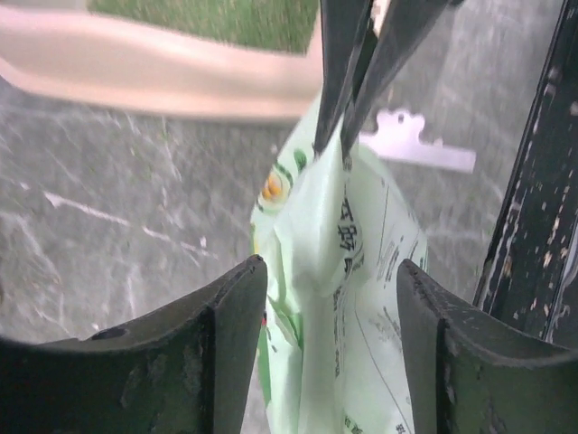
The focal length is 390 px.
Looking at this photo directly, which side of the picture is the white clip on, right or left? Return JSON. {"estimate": "right"}
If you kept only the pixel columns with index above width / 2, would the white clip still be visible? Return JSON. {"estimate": "yes"}
